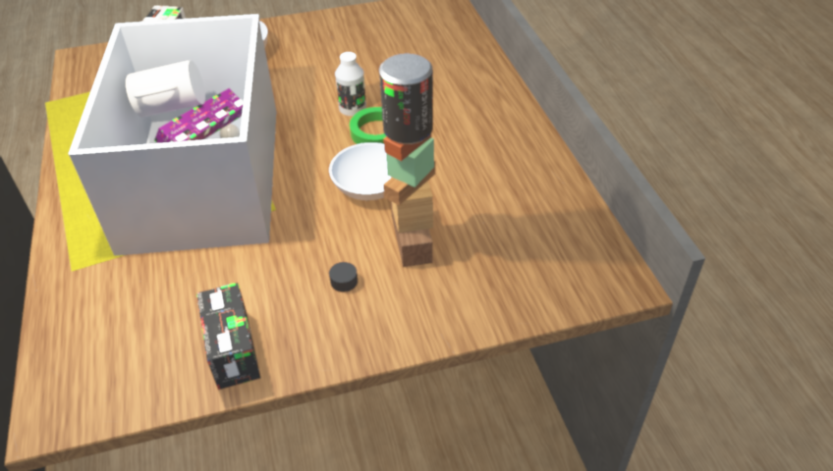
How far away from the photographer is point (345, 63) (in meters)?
1.458

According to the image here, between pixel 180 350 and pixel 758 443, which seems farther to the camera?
pixel 758 443

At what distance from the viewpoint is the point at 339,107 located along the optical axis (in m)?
1.539

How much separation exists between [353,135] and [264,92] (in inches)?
7.39

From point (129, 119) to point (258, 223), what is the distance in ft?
1.165

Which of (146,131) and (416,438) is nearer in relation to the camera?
(146,131)

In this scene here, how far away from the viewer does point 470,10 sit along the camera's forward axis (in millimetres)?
1824

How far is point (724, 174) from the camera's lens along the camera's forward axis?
96.11 inches

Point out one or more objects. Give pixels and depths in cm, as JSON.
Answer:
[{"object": "can", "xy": [407, 98], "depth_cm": 102.4}, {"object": "cap", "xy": [343, 277], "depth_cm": 118.8}]

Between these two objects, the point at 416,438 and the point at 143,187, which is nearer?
the point at 143,187

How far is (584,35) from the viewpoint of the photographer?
3060 mm

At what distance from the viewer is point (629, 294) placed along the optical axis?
3.880ft

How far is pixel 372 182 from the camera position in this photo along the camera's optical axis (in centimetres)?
137.8

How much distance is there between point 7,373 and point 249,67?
935mm

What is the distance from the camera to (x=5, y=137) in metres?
2.652

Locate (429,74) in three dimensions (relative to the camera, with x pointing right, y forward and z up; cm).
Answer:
(1.8, 102.2, 22.1)

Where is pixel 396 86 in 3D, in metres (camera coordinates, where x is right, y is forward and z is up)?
(-0.027, 1.013, 0.202)

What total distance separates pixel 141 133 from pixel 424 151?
63.4 cm
